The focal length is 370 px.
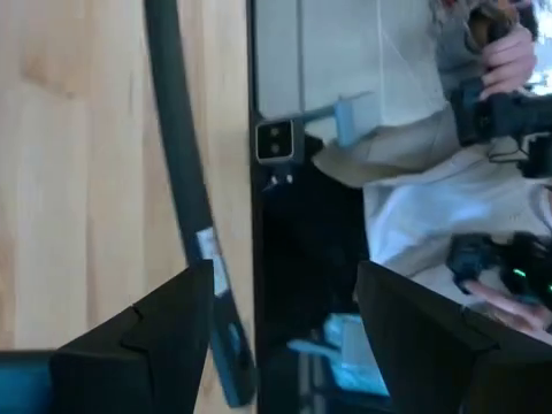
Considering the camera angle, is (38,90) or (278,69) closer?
(38,90)

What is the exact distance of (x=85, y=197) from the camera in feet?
0.79

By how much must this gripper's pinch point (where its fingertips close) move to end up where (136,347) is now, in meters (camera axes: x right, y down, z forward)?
(-0.025, 0.002, -0.053)

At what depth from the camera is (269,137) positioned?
390 millimetres

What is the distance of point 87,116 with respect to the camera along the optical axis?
0.25 meters

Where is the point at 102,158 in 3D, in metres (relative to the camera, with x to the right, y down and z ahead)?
(-0.122, -0.034, 0.254)

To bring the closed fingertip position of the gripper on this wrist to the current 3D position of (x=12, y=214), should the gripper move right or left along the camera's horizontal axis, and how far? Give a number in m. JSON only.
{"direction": "left", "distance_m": 0.154}

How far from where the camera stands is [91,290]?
0.24m

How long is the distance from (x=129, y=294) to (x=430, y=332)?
0.791 feet

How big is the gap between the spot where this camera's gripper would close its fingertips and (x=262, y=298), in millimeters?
316

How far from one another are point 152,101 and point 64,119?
78 mm

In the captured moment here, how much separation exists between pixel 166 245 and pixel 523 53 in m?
0.51

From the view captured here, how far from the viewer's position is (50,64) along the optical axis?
22.5cm

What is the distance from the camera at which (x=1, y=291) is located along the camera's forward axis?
0.20 meters

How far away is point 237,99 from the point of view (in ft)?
1.29

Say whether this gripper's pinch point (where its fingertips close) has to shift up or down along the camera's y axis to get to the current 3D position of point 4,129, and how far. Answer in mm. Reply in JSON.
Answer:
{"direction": "up", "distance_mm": 64}

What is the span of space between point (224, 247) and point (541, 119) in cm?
42.9

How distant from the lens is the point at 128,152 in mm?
272

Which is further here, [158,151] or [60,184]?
[158,151]

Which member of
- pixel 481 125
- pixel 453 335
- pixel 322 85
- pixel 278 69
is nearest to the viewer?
pixel 453 335

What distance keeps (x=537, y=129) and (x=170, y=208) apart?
47.2 centimetres

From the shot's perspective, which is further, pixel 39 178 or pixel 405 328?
pixel 39 178

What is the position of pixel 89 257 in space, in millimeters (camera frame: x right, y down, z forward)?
(-126, 34, 241)

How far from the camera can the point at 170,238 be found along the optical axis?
0.992 ft

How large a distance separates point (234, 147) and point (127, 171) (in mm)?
135

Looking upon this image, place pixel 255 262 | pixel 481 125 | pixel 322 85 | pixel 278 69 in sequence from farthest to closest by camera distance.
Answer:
1. pixel 322 85
2. pixel 278 69
3. pixel 481 125
4. pixel 255 262

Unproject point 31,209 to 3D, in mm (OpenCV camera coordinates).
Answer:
(-146, 2, 212)
